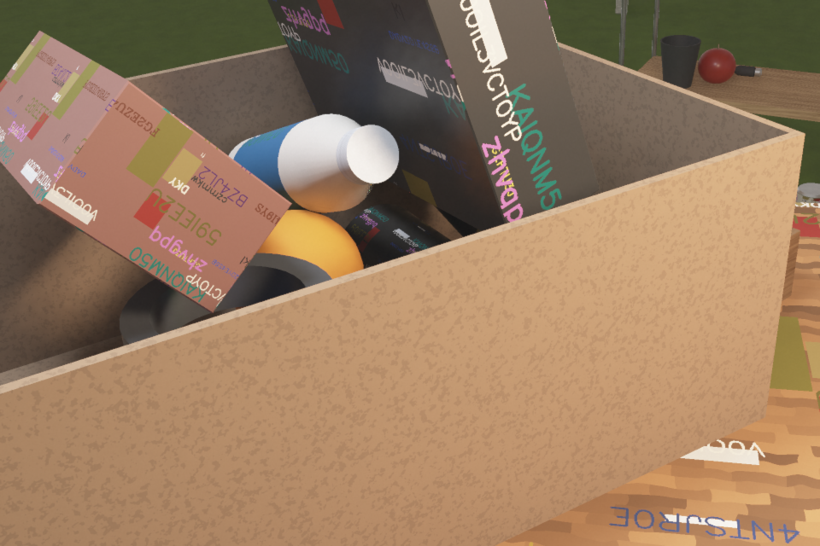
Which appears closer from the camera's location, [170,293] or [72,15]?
[170,293]

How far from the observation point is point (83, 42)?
3.762 metres

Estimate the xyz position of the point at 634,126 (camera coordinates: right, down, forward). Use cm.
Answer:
(13.0, -8.5, 62.4)

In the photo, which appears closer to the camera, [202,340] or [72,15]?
[202,340]

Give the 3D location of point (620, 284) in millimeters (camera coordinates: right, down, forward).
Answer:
(97, 5, 497)

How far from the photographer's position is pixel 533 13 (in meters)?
0.504

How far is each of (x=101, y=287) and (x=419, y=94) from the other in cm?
27.0

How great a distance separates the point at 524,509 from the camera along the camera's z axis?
1.726 ft

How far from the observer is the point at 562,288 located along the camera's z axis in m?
0.478

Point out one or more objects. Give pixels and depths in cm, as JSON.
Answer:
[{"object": "box", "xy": [131, 172], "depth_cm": 46.5}]

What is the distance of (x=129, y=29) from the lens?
152.72 inches

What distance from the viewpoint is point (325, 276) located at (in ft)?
1.758

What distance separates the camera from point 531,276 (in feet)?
1.526

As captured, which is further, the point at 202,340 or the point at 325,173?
the point at 325,173

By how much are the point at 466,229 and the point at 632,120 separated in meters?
0.119

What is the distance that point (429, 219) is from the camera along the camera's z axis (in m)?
0.805

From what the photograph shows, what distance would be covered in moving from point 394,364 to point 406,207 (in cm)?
35.6

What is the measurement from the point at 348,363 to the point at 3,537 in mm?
141
